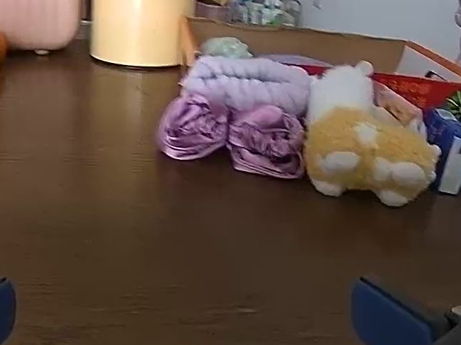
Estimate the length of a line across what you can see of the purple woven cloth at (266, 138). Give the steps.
Actual size ~ 5.5 cm
Edge pixels: (266, 105), (266, 174)
Size in pixels = 174 - 105 = 69 px
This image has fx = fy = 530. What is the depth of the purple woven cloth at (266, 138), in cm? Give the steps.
Distance = focal length * actual size / size in pixels = 530 * 5.5 / 69 = 42.2 cm
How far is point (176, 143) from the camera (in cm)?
42.5
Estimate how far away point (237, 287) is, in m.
0.286
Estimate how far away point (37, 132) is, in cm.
46.4
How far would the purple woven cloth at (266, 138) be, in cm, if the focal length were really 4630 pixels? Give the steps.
Distance = focal length * actual size / size in pixels = 4630 * 5.5 / 69 = 369.1 cm
